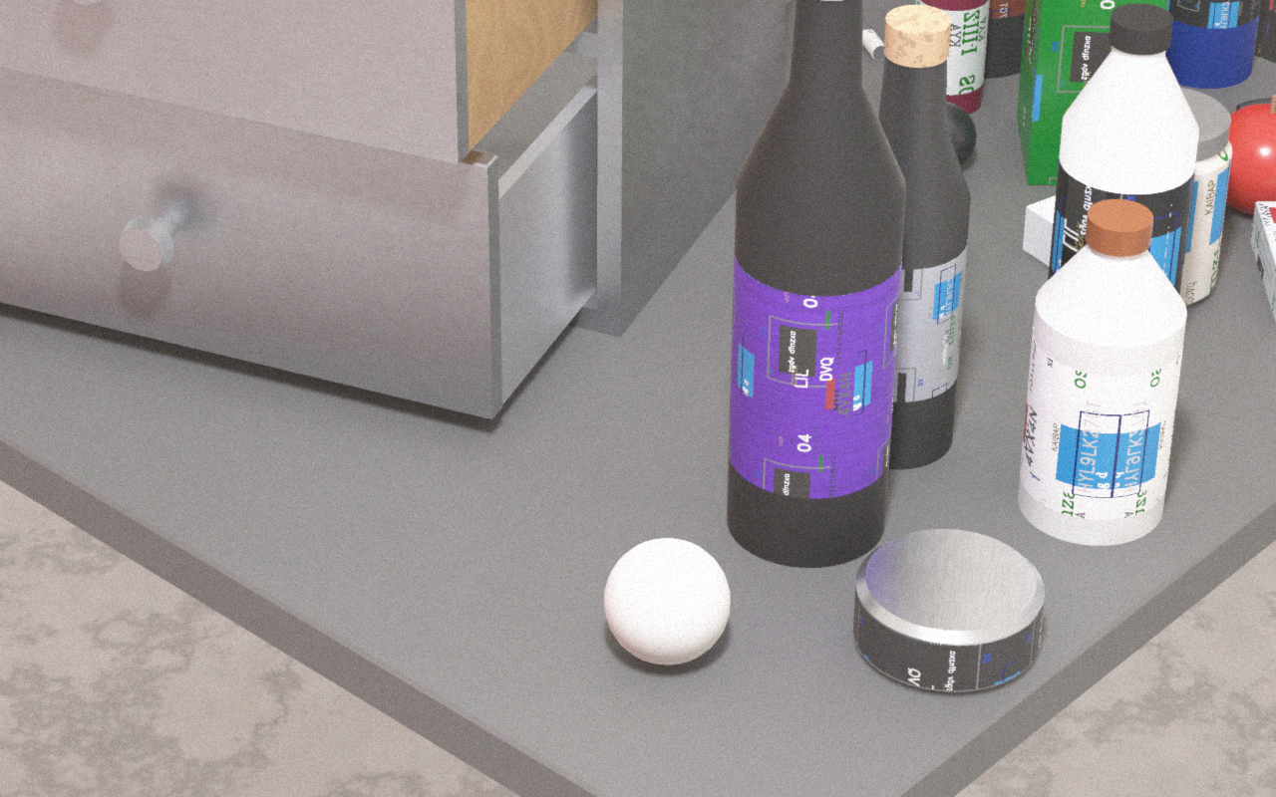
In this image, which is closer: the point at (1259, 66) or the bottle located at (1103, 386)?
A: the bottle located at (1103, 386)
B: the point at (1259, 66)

A

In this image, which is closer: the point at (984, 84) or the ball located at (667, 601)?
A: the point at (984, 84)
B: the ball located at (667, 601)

B

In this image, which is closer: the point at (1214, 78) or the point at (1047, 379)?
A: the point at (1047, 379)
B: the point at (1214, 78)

A

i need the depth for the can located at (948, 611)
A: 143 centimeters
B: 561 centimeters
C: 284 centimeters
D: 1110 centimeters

A

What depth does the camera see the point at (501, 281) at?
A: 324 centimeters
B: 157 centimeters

B

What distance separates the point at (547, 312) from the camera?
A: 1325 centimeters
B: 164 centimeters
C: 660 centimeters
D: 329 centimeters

B

